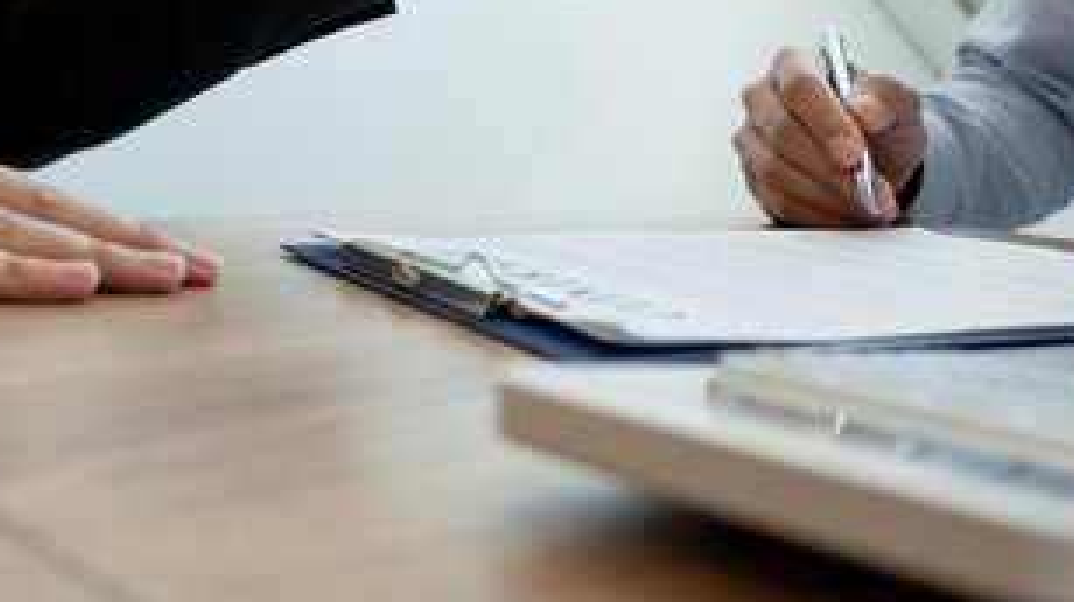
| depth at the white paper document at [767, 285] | 75.9 cm |
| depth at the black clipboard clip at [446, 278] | 73.8 cm |
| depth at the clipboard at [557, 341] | 67.3 cm |
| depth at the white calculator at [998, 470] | 45.8 cm |
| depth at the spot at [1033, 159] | 125.0 cm |
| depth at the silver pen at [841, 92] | 104.0 cm |
